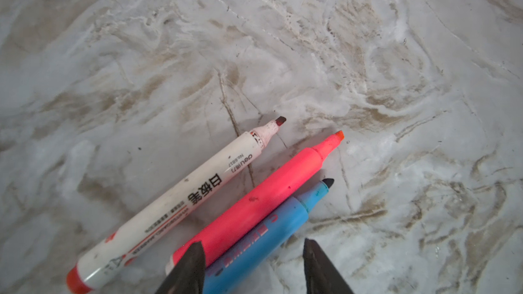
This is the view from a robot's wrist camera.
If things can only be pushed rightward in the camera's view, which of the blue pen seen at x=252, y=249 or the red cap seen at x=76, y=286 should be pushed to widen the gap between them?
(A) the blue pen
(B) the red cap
(A)
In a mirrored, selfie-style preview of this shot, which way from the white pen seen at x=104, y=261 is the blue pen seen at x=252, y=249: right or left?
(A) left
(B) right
(A)
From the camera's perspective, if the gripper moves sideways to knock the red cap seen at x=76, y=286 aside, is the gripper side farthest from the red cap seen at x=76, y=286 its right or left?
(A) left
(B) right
(B)
